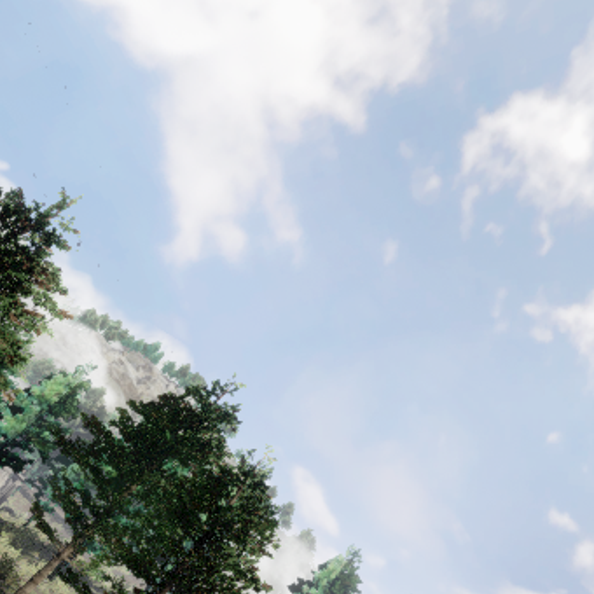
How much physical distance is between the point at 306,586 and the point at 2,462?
20.5 m

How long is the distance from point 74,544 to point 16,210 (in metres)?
11.8

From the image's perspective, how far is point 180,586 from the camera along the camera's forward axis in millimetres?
13766

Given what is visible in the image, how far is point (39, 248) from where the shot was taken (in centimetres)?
1971

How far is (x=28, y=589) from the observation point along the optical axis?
66.6 ft

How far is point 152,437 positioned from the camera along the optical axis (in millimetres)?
22091

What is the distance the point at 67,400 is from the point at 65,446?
18257 millimetres

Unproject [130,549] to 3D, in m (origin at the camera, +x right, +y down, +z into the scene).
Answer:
(-3.95, 6.16, 13.14)

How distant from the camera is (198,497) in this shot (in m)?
13.3

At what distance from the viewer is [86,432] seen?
81861mm

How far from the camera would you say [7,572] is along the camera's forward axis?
22.9 meters

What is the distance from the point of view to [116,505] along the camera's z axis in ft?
70.4

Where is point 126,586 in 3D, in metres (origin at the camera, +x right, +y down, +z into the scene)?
(-12.44, 21.59, 39.91)

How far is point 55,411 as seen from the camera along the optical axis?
3844 cm

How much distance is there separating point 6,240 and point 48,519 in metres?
75.8

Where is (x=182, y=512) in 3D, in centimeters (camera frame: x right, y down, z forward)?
(-287, 561, 1395)
